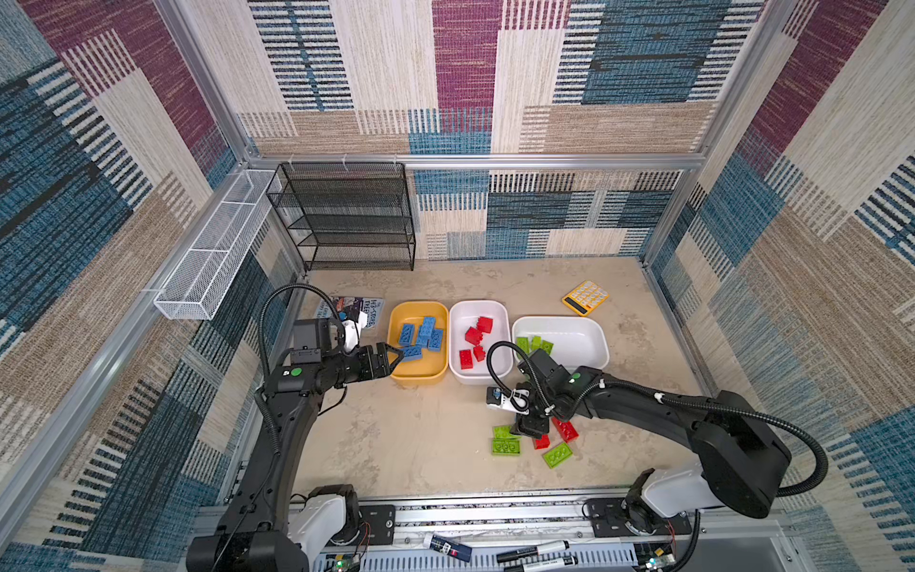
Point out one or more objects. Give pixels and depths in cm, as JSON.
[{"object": "red lego brick tall", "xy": [484, 324], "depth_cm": 103.9}, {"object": "green lego plate", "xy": [559, 454], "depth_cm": 82.9}, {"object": "red lego brick flat", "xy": [468, 357], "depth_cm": 97.5}, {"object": "large red lego brick", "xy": [474, 336], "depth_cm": 101.7}, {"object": "green lego plate hollow", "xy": [500, 447], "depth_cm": 83.1}, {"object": "yellow calculator", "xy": [585, 296], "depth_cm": 112.6}]
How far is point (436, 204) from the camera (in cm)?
110.9
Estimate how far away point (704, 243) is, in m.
0.999
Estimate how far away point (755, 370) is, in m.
0.827
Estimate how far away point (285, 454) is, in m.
0.457
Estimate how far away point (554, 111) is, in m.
0.897
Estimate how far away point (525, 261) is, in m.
1.276
